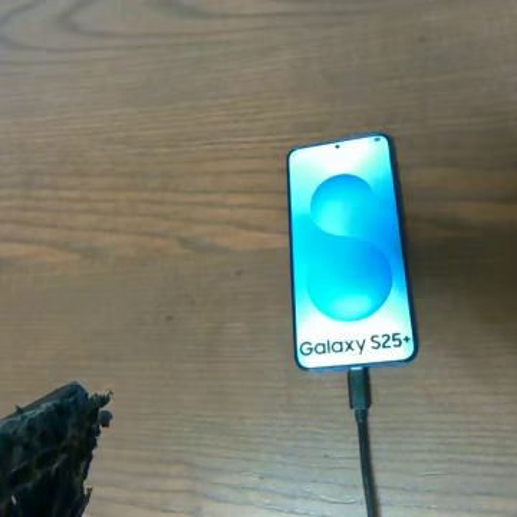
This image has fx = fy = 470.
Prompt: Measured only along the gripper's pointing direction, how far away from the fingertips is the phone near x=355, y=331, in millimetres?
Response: around 169 mm

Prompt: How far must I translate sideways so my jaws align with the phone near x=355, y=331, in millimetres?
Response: 22 mm to the right

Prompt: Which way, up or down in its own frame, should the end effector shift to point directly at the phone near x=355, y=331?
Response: down

